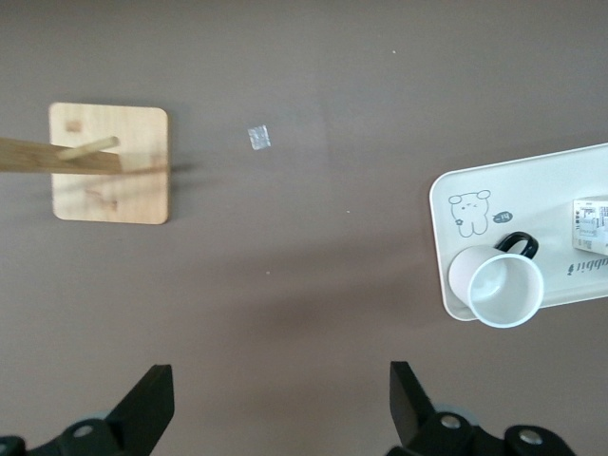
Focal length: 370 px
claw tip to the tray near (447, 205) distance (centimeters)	43
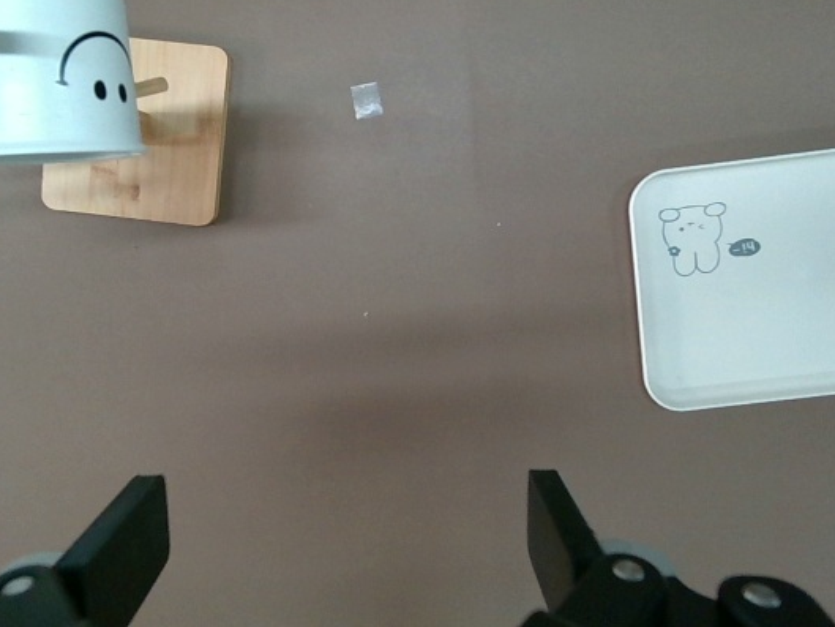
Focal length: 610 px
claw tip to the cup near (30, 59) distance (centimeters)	23
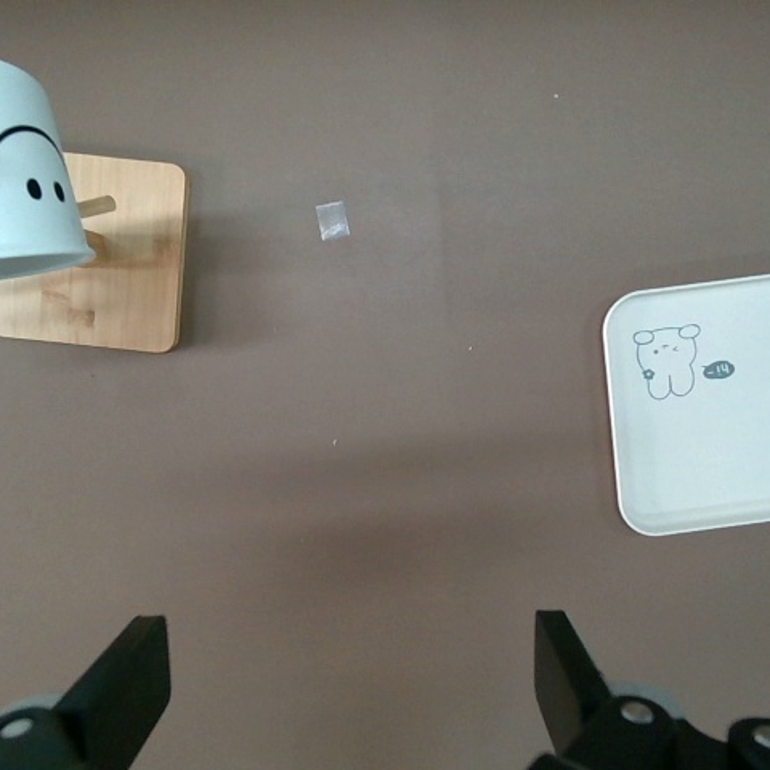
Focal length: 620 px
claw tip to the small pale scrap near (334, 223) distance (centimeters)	43
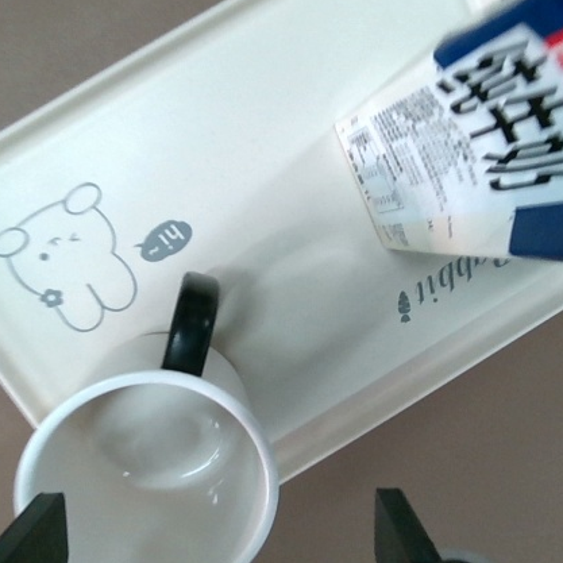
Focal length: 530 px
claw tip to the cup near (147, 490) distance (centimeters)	12
